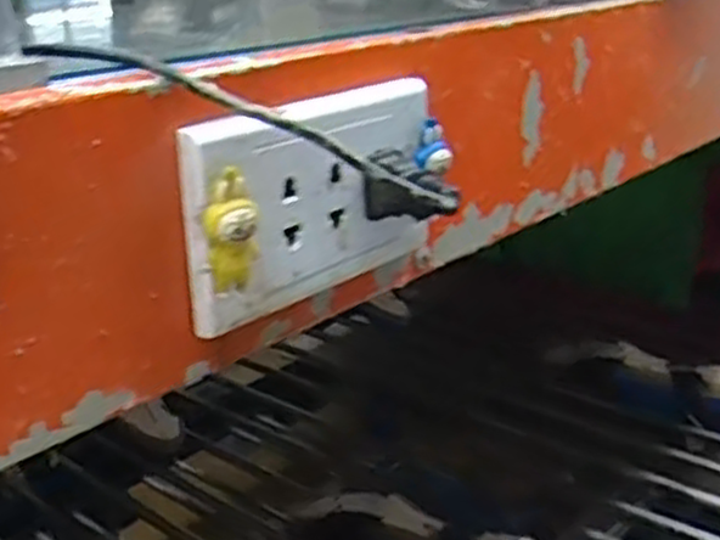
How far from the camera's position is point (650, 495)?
0.982m

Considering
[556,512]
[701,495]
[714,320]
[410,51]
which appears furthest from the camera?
[714,320]

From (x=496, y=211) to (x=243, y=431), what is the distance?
0.847 metres

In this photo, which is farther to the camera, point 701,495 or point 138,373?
point 701,495

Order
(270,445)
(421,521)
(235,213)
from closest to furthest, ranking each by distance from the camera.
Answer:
(235,213)
(421,521)
(270,445)

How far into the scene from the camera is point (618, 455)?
3.436ft

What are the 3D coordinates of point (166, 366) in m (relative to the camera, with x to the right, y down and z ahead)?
(-0.063, 0.031, 0.290)

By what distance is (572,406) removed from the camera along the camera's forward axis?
3.708ft

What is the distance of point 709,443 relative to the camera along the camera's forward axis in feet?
3.522

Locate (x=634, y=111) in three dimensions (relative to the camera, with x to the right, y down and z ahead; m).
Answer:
(0.157, -0.091, 0.525)

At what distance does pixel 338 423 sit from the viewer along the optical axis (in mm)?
1225

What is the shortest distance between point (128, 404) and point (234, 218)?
0.069m

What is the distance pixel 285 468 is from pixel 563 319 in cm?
51.1

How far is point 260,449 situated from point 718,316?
2.302ft

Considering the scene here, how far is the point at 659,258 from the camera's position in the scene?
4.528 feet

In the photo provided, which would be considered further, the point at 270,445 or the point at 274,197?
the point at 270,445

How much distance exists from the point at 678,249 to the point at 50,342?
1243mm

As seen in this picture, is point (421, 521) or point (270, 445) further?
point (270, 445)

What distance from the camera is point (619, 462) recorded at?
40.87 inches

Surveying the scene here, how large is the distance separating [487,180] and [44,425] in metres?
0.238

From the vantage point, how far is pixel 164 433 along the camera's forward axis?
1.057 metres

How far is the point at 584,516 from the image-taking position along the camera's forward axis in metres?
1.072

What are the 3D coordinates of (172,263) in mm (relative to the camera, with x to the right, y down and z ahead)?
(-60, -2, 286)
